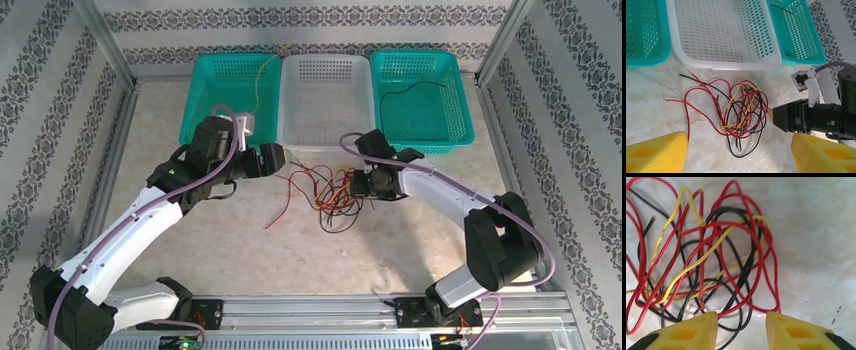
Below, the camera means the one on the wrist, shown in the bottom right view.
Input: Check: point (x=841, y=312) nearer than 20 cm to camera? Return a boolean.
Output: True
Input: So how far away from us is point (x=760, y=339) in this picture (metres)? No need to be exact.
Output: Its depth is about 0.16 m.
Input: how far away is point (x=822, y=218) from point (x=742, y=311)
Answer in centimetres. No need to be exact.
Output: Somewhere around 12 cm.
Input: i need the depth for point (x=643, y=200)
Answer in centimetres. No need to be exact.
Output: It's 15 cm away.
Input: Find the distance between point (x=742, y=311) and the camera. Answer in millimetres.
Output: That's 158 mm.
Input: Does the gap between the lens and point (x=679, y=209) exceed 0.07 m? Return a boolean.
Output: True
